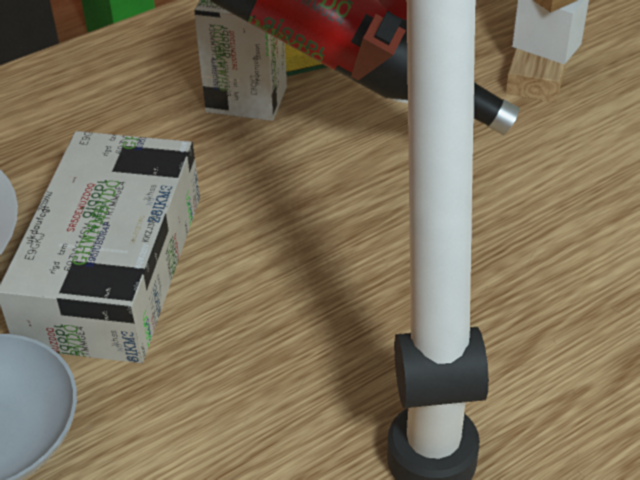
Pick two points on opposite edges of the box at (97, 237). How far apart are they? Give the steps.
Real size ≈ 13.7 cm
Edges: (34, 216), (176, 265)
Size in pixels = √((176 − 34)² + (265 − 216)²) = 150 px
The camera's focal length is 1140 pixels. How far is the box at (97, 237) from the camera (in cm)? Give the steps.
Distance from the camera = focal length × real size / size in pixels = 1140 × 13.7 / 150 = 104.1 cm
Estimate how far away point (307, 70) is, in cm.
129.7
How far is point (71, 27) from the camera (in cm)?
298.8
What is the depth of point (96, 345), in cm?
99.3
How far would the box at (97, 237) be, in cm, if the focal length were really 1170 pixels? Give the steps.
Distance from the camera = focal length × real size / size in pixels = 1170 × 13.7 / 150 = 106.9 cm
